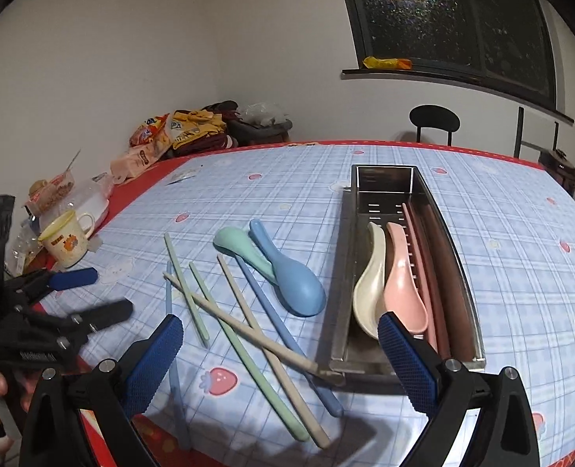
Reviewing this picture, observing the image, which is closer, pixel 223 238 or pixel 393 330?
pixel 393 330

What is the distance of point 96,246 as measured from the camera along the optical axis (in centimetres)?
35.2

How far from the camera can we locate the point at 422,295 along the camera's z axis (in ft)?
0.577

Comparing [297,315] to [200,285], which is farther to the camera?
[200,285]

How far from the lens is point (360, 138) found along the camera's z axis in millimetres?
1210

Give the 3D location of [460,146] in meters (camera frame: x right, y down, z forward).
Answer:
(0.951, -0.488, 1.016)

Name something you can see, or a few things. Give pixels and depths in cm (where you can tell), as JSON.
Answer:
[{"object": "black chair", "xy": [434, 122], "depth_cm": 86.2}, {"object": "steel utensil tray", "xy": [339, 283]}, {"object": "cream mug", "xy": [66, 238]}, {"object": "blue spoon", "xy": [296, 287], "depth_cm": 19.7}, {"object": "cream spoon", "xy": [371, 287], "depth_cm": 18.5}, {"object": "pink spoon", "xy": [402, 287], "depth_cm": 17.7}]

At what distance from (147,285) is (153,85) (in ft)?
3.409

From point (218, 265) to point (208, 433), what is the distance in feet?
0.590

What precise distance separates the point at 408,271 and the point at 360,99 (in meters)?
1.186

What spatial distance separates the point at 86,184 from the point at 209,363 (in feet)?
1.730

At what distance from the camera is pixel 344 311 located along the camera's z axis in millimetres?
143

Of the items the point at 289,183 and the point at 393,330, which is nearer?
the point at 393,330

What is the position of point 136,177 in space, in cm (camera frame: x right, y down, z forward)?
(-51.2, -19.8, 69.5)

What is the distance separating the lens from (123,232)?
38.2cm

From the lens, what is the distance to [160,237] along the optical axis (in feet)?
1.111

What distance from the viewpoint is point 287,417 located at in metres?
0.123

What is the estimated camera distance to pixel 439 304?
0.166 metres
